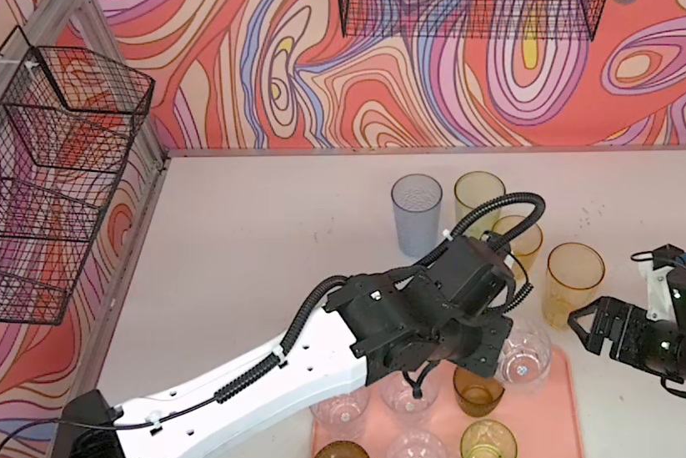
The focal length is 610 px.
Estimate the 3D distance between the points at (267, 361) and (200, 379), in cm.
5.2
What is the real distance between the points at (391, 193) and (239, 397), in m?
0.572
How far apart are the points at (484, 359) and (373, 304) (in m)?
0.188
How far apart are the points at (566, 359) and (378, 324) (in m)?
0.526
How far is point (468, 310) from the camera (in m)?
0.562
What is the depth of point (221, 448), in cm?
45.6
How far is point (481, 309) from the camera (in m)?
0.573
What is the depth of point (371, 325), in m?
0.494
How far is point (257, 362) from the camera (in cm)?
46.3
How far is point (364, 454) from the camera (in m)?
0.763
